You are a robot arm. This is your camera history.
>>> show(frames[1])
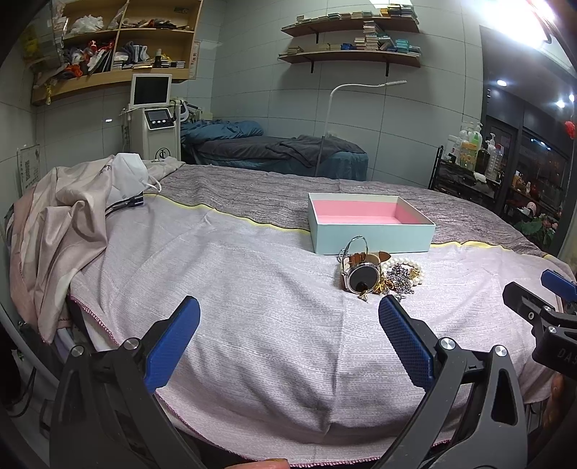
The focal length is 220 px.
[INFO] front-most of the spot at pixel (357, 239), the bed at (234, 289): the bed at (234, 289)
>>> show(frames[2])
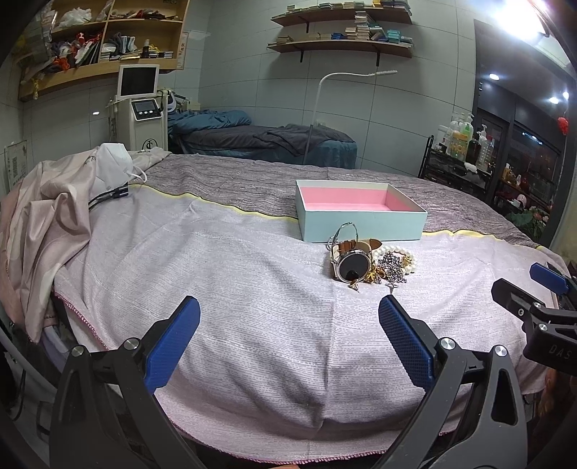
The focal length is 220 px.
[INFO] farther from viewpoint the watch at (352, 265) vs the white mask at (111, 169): the white mask
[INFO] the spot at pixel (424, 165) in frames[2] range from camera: 84.8 centimeters
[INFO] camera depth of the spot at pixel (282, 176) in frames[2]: 57.6 centimeters
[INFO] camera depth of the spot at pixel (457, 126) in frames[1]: 102.8 centimeters
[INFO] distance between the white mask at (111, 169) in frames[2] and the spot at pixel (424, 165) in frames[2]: 112.9 centimeters
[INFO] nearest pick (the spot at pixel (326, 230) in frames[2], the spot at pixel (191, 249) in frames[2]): the spot at pixel (191, 249) in frames[2]
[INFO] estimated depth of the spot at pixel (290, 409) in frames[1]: 14.2 centimeters
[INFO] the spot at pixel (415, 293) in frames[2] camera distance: 21.3 centimeters
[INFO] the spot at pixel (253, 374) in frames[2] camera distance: 15.0 centimeters
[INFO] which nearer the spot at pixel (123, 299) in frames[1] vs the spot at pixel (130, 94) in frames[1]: the spot at pixel (123, 299) in frames[1]
